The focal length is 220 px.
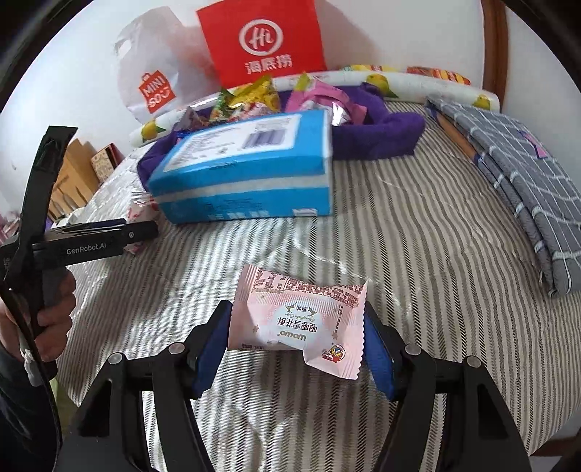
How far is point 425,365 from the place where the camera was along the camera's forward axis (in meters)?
0.06

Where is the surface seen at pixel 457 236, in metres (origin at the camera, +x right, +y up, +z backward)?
(0.125, 0.008, -0.140)

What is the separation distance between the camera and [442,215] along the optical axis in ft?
0.51

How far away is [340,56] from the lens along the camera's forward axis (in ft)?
1.25

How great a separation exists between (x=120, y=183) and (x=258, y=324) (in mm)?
427

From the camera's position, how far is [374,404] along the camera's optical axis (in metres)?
0.09

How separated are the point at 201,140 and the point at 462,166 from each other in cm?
27.8

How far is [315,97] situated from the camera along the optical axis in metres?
0.20

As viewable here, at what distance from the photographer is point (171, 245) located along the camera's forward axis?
0.18 m

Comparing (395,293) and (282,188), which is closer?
(395,293)

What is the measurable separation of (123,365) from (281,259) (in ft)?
0.38

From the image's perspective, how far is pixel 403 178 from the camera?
0.618 ft

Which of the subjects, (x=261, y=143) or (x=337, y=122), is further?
(x=337, y=122)

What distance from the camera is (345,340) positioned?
0.10 meters

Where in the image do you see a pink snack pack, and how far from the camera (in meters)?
(298, 321), 0.102 meters

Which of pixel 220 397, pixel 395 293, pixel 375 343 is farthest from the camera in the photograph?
pixel 395 293

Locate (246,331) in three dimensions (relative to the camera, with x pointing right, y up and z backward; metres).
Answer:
(-0.024, -0.041, -0.102)
